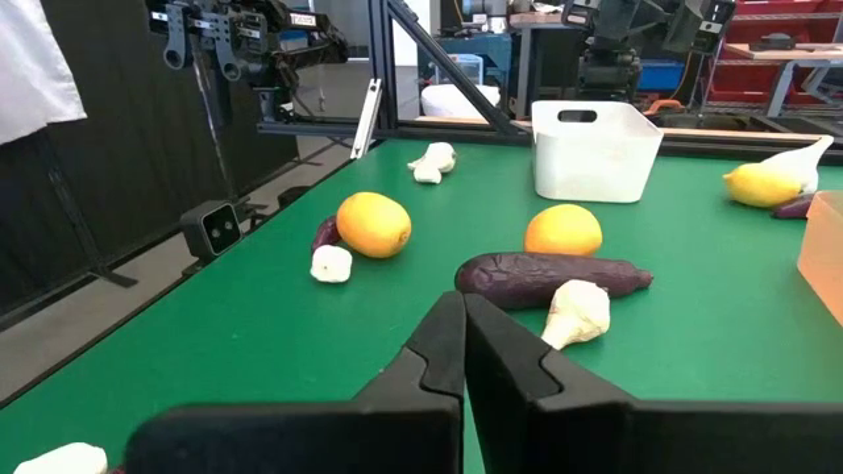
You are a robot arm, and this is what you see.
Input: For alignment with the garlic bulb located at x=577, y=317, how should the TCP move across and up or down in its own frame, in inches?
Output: Move the gripper 3.6 in to the right and 3.7 in down.
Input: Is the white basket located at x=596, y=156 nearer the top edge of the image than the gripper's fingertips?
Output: Yes.
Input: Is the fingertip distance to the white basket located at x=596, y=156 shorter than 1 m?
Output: Yes.
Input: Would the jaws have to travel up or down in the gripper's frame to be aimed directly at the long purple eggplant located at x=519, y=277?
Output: Go down.
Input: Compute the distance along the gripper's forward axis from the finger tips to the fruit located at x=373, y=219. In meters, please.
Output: About 0.266 m along the axis.
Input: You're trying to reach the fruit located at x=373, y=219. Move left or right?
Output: Hmm, left.
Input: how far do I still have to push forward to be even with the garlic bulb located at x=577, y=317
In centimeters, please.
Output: Still 15.1 cm.
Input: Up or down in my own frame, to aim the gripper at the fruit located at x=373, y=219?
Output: In gripper coordinates, pointing straight at the fruit located at x=373, y=219 requires the gripper to move down.
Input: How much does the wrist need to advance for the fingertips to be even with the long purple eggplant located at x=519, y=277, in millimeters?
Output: It's 191 mm.
